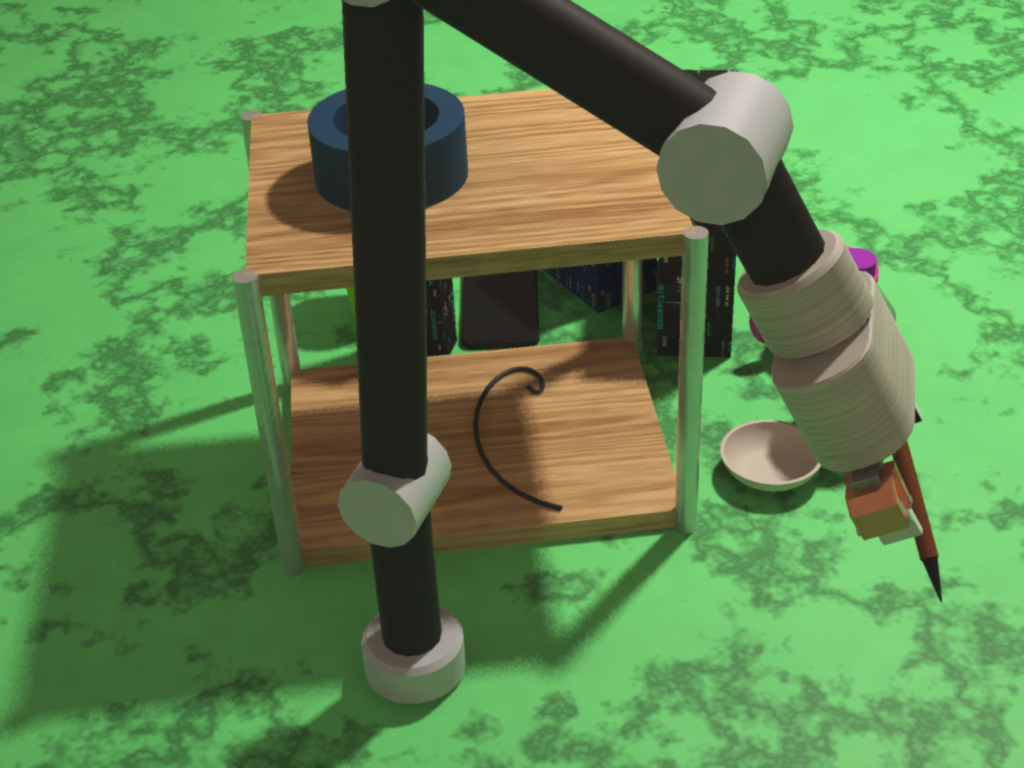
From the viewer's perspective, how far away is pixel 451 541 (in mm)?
1194

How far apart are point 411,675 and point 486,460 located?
24.3 centimetres

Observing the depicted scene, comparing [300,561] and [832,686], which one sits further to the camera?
[300,561]

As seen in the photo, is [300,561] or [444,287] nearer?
[300,561]

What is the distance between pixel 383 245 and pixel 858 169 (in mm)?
911

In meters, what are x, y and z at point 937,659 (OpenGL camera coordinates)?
(0.297, -0.192, -1.091)

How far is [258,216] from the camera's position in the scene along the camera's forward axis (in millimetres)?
1096

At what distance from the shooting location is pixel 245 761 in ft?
3.423

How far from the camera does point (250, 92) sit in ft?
6.093

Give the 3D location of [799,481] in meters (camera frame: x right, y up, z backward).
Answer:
(0.224, -0.076, -1.216)

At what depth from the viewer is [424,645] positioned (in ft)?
3.491

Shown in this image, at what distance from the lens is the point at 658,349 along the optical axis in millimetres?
1390

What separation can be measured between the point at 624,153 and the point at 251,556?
418 mm

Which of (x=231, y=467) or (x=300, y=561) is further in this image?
(x=231, y=467)

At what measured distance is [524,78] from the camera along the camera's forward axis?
1857 mm

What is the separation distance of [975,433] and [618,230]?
41.2cm

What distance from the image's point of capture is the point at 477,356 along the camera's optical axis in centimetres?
137.6

